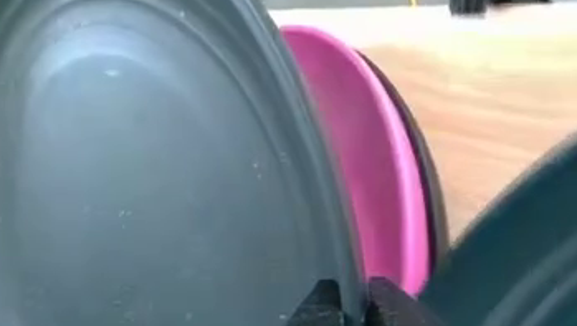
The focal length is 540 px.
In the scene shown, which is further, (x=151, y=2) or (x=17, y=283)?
(x=17, y=283)

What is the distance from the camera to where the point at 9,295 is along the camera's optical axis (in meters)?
0.183

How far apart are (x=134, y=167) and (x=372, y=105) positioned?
2.72 inches

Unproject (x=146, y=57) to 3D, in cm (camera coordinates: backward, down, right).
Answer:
(-14.2, -2.7, -3.7)

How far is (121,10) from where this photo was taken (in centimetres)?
14.3

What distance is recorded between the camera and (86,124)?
0.157 meters

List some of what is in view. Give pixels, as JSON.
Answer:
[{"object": "magenta plate", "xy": [389, 227]}]

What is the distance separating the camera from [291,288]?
0.389ft

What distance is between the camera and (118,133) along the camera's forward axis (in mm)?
151

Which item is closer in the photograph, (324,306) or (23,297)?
(324,306)

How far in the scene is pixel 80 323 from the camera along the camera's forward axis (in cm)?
16.5

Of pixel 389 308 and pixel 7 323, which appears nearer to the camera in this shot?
pixel 389 308

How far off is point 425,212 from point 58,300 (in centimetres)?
11.8

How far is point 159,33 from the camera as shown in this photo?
0.138m

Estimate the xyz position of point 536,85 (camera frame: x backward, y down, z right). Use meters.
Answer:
(-0.158, -0.023, 0.073)

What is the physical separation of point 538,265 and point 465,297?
0.055ft

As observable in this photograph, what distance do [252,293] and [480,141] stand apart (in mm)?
86

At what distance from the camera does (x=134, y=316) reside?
0.496 ft
